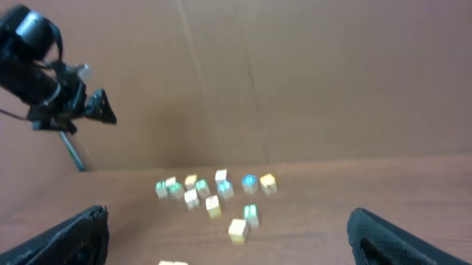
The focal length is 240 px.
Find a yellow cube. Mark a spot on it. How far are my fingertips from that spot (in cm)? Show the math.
Where the fingertips would meet: at (233, 219), depth ≈ 9.5 cm
Yellow cube: at (238, 230), depth ≈ 48.6 cm
Ahead = object depth - fingertip depth = 48.6 - 9.5 = 39.1 cm
Right of the fingertips ≈ 1.0 cm
Down from the fingertips ≈ 16.8 cm
Straight-line distance = sqrt(ahead^2 + right^2 + down^2) = sqrt(39.1^2 + 1.0^2 + 16.8^2) = 42.6 cm
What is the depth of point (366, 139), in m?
0.621
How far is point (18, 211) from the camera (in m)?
0.848
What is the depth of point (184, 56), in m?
0.654
